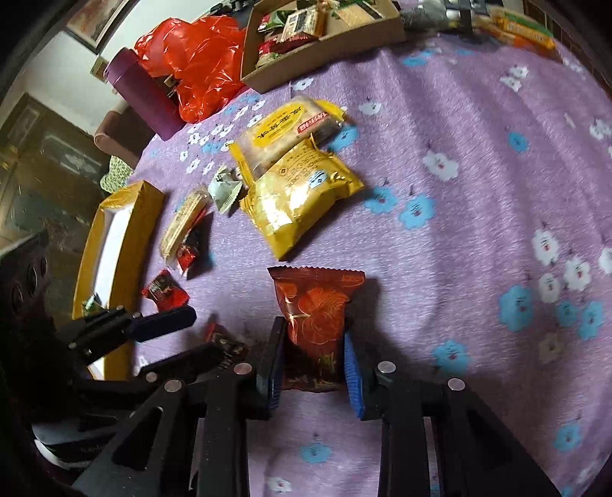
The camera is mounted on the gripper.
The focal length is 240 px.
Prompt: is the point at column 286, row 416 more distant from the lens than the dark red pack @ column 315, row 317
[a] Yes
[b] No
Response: a

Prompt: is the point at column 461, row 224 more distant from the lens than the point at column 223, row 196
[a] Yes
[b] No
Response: b

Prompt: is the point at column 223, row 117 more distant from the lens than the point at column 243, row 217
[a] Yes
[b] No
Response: a

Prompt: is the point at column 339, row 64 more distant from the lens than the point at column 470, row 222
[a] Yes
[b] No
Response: a

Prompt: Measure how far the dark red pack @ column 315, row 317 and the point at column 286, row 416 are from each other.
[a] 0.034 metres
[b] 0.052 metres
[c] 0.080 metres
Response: c

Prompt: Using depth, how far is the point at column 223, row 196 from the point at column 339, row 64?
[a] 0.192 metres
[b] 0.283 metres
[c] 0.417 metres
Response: a

